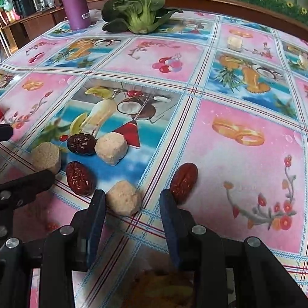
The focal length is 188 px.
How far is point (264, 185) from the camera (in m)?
0.119
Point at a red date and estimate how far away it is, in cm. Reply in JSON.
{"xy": [184, 182], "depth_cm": 11.9}
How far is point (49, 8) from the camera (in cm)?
111.0
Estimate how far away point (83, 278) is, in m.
0.097
